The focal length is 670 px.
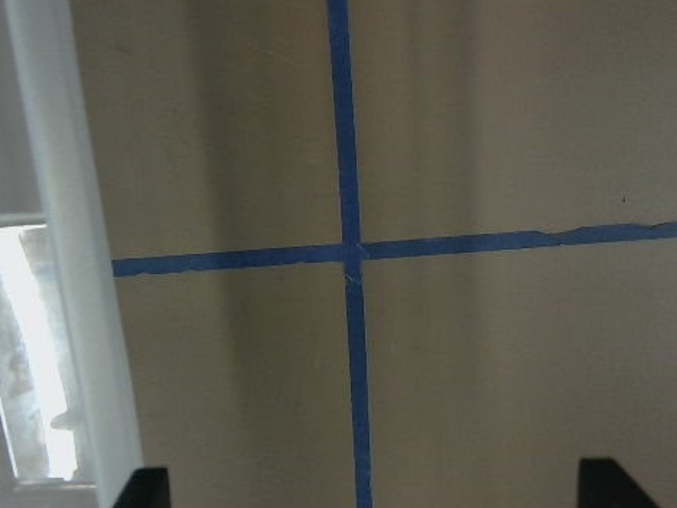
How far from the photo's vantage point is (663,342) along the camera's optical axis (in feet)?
1.30

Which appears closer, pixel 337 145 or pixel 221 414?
pixel 337 145

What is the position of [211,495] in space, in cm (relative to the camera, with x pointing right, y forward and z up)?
(-7.8, 41.3, -14.8)

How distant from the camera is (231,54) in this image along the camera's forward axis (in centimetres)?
33.5

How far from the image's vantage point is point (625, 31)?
0.34 metres

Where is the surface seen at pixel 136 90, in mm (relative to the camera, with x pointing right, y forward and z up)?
(-103, 337, 83)

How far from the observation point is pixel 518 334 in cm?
39.0

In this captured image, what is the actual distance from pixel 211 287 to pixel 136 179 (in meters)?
0.07

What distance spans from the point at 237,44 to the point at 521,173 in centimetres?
16.4

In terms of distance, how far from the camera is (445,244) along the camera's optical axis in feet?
1.22

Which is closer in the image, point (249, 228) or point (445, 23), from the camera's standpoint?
point (445, 23)

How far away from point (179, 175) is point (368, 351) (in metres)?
0.14

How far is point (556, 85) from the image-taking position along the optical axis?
348 mm

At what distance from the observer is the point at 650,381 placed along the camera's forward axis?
405 mm

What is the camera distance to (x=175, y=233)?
0.36m

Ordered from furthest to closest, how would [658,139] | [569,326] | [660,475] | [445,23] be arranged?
[660,475], [569,326], [658,139], [445,23]

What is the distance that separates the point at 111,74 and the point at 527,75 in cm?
21.2

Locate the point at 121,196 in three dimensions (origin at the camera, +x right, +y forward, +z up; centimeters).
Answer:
(-11.5, 35.4, 3.0)

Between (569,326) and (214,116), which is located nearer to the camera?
(214,116)

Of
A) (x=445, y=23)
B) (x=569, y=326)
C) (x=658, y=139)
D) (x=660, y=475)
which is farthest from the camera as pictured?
(x=660, y=475)

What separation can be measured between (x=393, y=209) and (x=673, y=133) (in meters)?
0.15

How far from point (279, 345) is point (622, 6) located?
0.26m

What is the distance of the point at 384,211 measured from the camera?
0.36m
